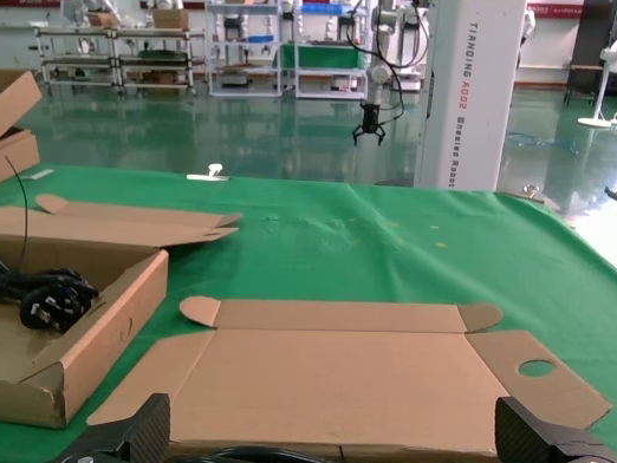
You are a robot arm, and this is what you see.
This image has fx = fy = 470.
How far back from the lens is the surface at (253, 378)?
0.34m

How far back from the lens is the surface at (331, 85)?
5.23m

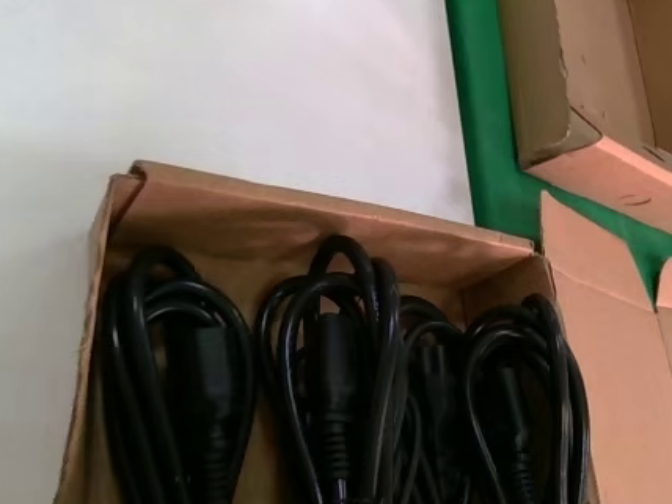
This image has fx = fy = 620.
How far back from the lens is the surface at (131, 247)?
0.22m

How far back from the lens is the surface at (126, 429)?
0.20m

